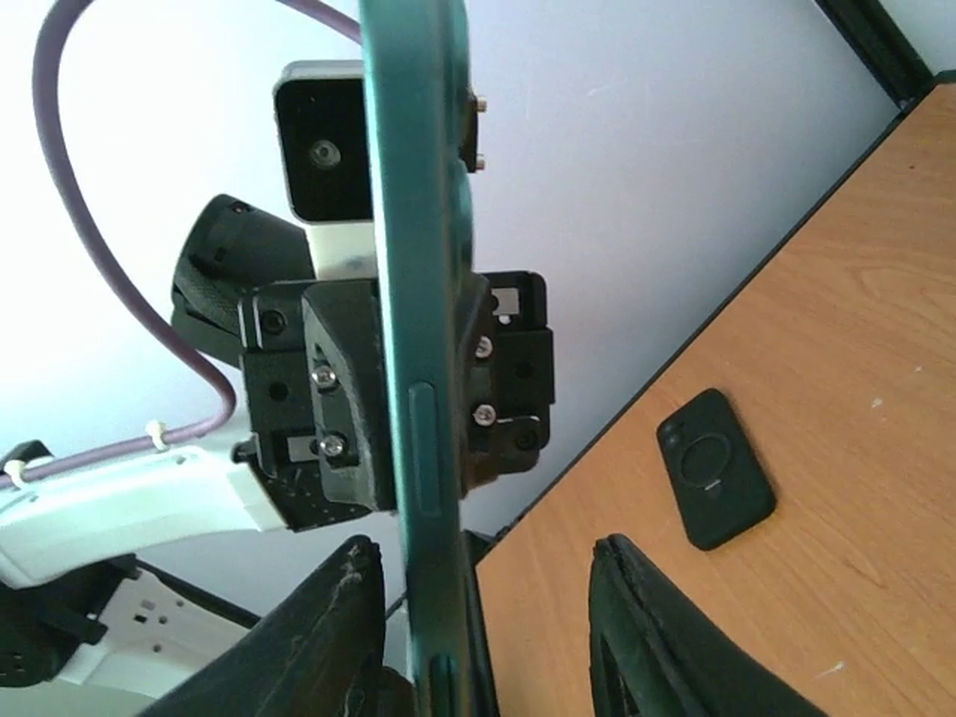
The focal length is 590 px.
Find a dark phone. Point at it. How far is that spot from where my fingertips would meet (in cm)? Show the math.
Where the fingertips would meet: at (486, 554), depth ≈ 9.6 cm
Dark phone: at (725, 496), depth ≈ 46.0 cm
Forward = object depth − fingertip depth = 46.0 − 9.6 = 36.4 cm
Right of the fingertips ≈ 19.5 cm
Down from the fingertips ≈ 7.9 cm
Straight-line distance = √(forward² + right² + down²) = √(36.4² + 19.5² + 7.9²) = 42.0 cm
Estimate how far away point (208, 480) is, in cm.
30.2
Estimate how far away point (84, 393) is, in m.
0.659
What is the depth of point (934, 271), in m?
0.442
